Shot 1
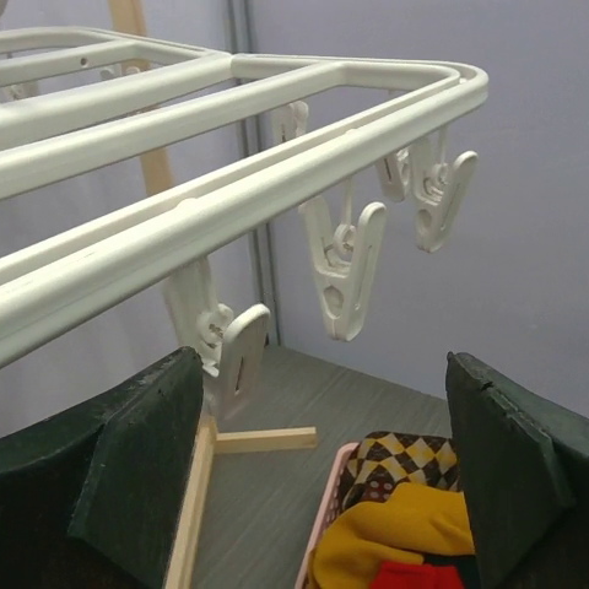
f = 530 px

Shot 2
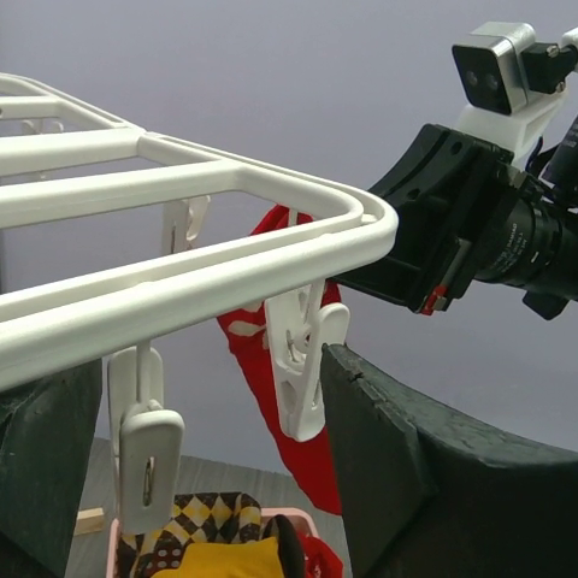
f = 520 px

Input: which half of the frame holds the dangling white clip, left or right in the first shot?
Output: Right
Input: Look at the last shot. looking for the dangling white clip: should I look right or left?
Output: Left
